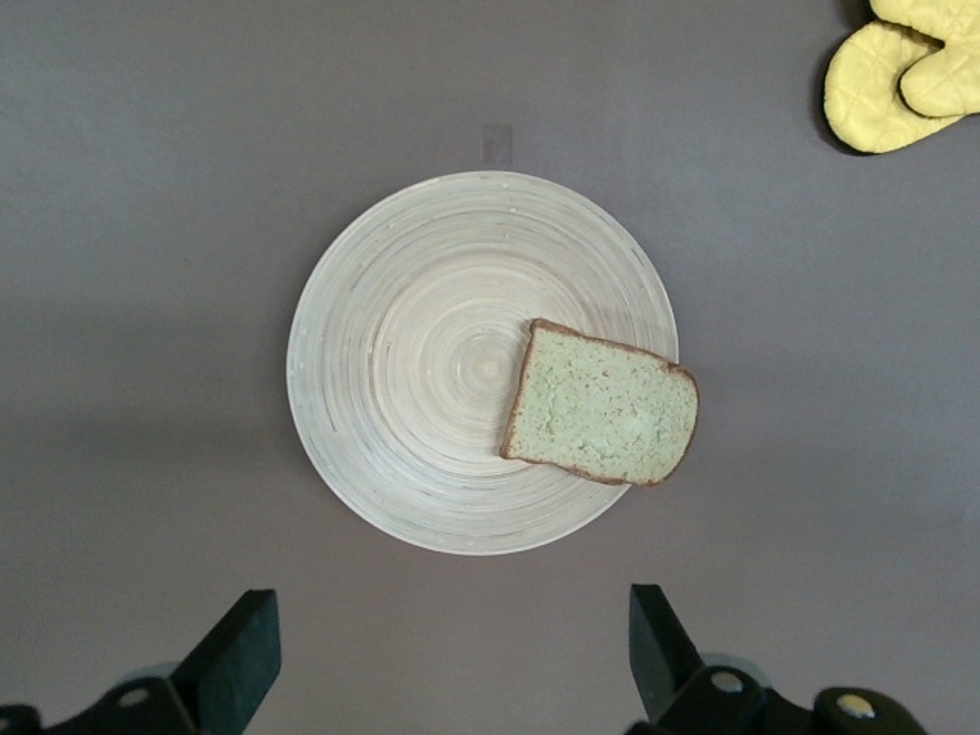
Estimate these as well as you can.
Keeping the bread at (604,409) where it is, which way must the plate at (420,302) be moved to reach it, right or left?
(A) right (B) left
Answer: A
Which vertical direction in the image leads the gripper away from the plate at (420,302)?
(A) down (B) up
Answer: A
